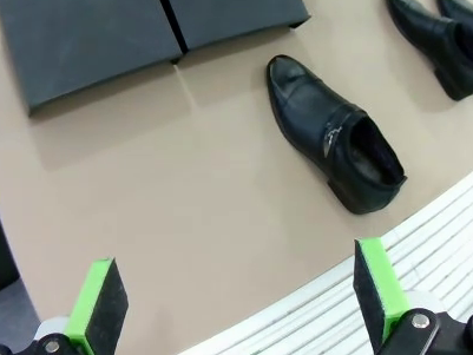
<question>How much jaw opening does the shoe @ column 330, row 131 require in cm? A rough figure will do.</question>
<answer>10 centimeters</answer>
<question>Can you tell how far the shoe @ column 330, row 131 is from the camera in cm? A rough figure will do.</question>
<answer>56 centimeters</answer>
<question>What is the true length of the shoe @ column 330, row 131, not its size in pixels in cm? A rough figure will do.</question>
<answer>27 centimeters</answer>
